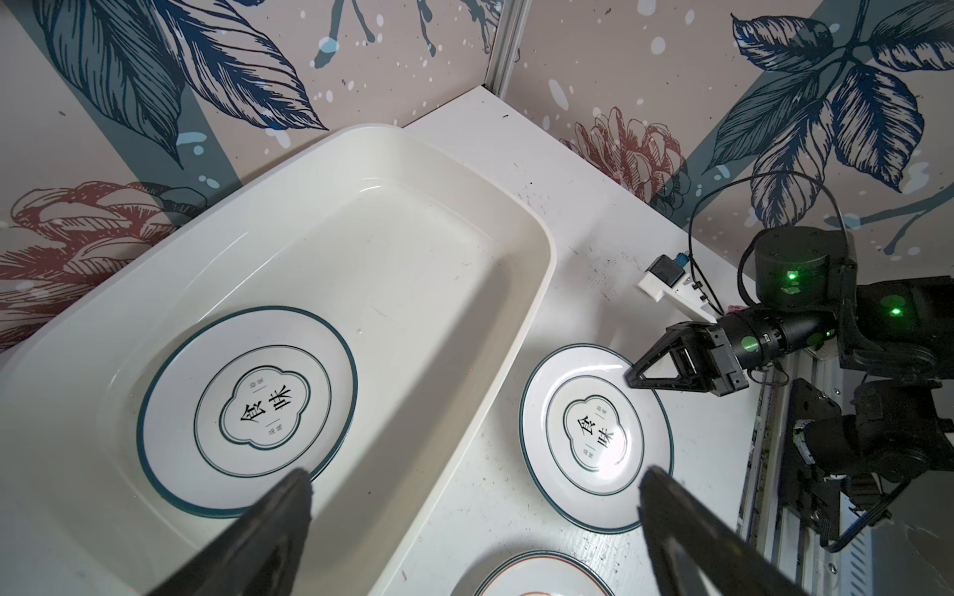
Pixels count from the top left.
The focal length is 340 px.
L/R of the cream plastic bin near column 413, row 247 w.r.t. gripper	left
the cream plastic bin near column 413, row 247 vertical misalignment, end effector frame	7.4 cm down
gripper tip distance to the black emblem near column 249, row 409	31.9 cm
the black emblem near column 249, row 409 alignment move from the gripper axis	21.4 cm left and 15.3 cm down
